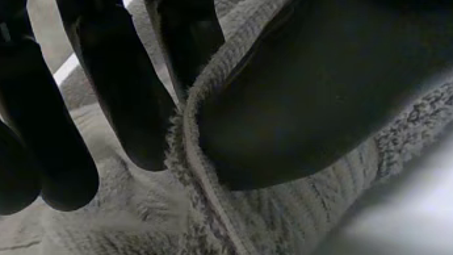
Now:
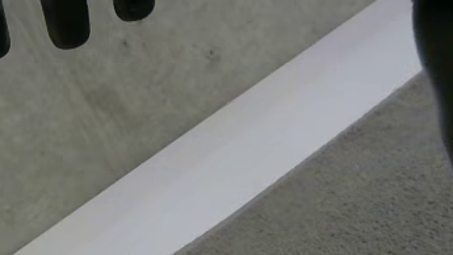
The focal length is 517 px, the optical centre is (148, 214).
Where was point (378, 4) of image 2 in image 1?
out of view
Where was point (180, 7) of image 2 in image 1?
out of view
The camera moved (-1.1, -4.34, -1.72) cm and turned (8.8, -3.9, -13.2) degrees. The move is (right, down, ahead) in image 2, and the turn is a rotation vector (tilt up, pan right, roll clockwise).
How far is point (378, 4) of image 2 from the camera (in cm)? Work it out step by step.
Same point in image 1: out of view, so can't triangulate
Depth ~ 82.4 cm
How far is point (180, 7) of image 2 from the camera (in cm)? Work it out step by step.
Same point in image 1: out of view, so can't triangulate
Depth ~ 72.8 cm
